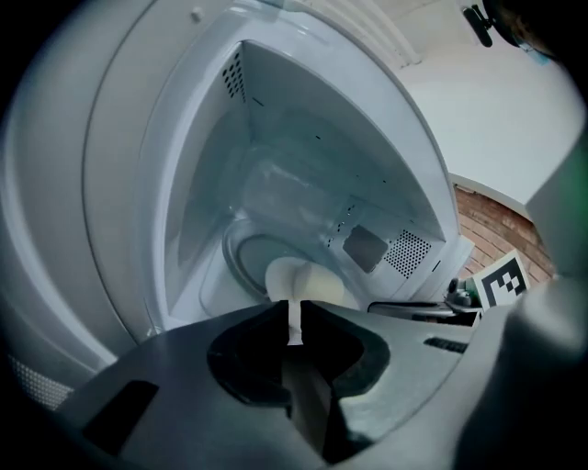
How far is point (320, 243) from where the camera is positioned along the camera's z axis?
39.0cm

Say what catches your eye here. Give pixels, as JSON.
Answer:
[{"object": "glass turntable", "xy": [238, 260]}, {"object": "plate", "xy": [310, 282]}]

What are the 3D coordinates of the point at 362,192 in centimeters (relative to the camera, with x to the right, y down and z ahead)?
(14.3, -8.7, 27.2)

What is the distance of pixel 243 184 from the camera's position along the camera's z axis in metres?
0.290

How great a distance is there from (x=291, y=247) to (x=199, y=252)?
0.188 meters

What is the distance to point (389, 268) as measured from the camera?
0.690 feet

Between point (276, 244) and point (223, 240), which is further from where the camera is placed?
point (276, 244)

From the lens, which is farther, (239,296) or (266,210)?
(266,210)

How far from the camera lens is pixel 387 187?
0.185 metres

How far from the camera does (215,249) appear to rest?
18.0cm

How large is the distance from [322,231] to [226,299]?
1.020ft

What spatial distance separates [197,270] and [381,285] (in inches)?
10.91

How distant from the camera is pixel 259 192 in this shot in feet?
1.018

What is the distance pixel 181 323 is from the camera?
84 mm

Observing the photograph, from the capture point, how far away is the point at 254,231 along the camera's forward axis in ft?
0.924

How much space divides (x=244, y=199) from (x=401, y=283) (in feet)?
1.148

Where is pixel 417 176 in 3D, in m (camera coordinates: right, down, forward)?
(0.084, -0.039, 0.073)
